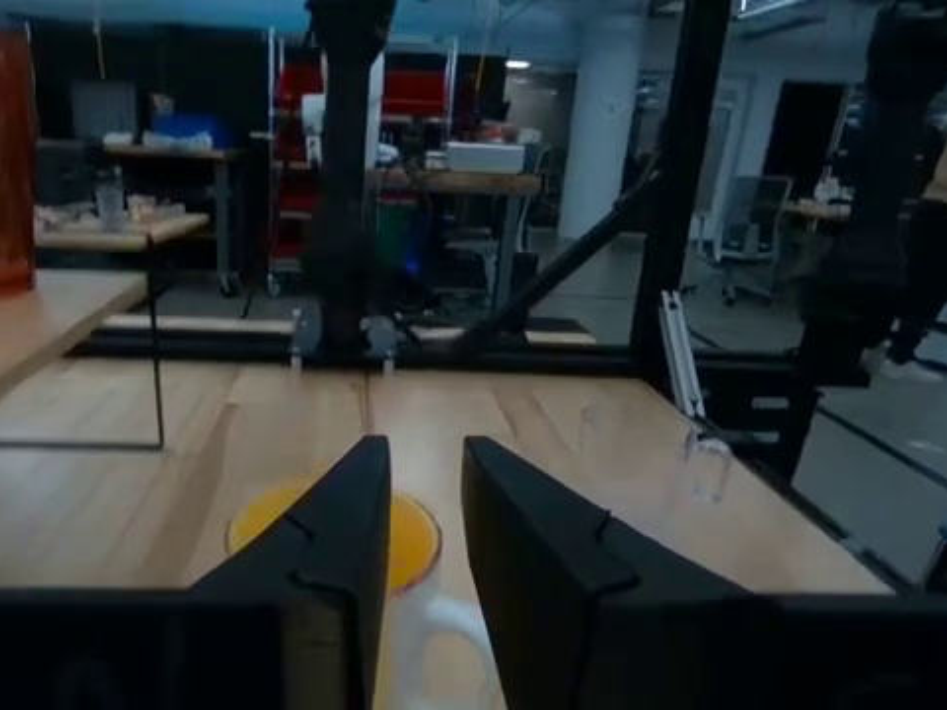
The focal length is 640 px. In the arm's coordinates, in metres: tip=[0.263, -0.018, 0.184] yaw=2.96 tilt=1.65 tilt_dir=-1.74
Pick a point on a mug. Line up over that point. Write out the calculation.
Mug: at (415, 543)
Spot straight below the gripper: below the image
Error right in the image ≈ 0.011 m
Error up in the image ≈ 0.134 m
Image right, in the arm's axes = (cos(yaw), sin(yaw)) = (cos(2.96), sin(2.96)) = (-0.984, 0.181)
Image up, in the arm's axes = (-sin(yaw), cos(yaw)) = (-0.181, -0.984)
Move = error right × image right + error up × image up = 0.011 × (-0.984, 0.181) + 0.134 × (-0.181, -0.984) = (-0.035, -0.130) m
Target = tip + move = (0.263, -0.018) + (-0.035, -0.130) = (0.228, -0.148) m
Distance to move = √((-0.035)² + (-0.130)²) = 0.135 m
Already lined up (within 0.02 m)? 0.135 ≥ 0.02, so no
